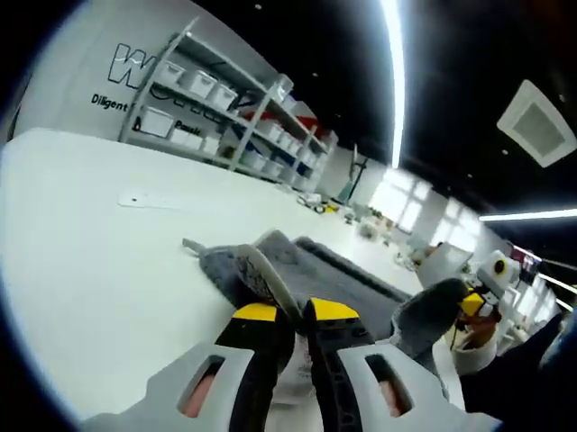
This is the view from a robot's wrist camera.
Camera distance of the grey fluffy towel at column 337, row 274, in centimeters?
~35.2 cm.

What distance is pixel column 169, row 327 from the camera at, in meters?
~0.106 m.

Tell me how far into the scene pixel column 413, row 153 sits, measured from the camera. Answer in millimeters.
~4118 mm.

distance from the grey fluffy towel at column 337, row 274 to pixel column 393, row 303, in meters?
~0.137 m.

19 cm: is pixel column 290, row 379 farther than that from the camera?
No.

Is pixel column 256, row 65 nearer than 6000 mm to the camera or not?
Yes.

